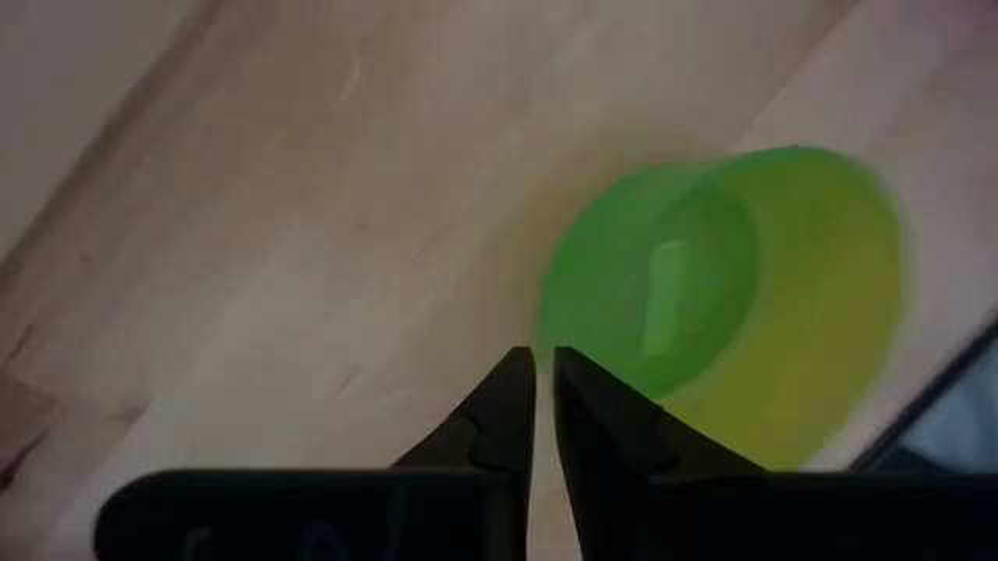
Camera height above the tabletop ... 146 millimeters
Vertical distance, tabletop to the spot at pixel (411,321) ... 0 millimeters
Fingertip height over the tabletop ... 62 millimeters
